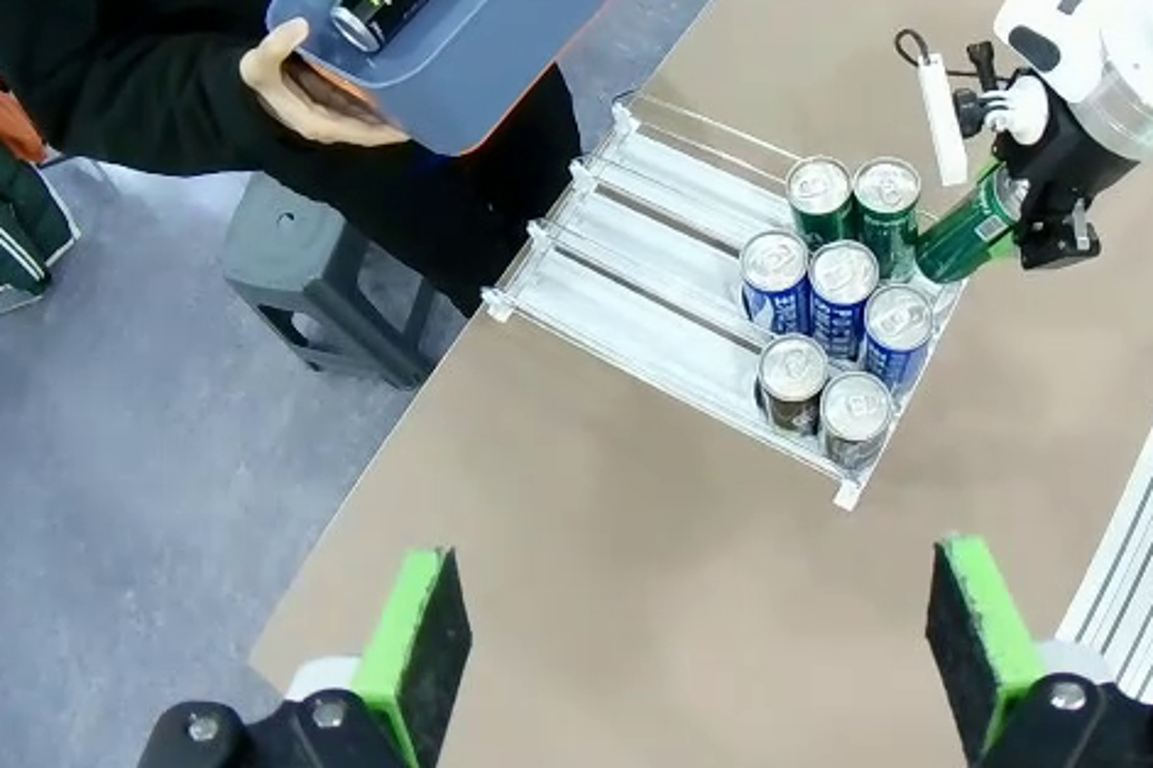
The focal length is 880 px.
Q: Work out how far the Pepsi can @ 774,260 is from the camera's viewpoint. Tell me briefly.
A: Somewhere near 65.2 centimetres.
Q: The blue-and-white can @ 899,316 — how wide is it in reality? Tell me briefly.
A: Roughly 4.8 centimetres.
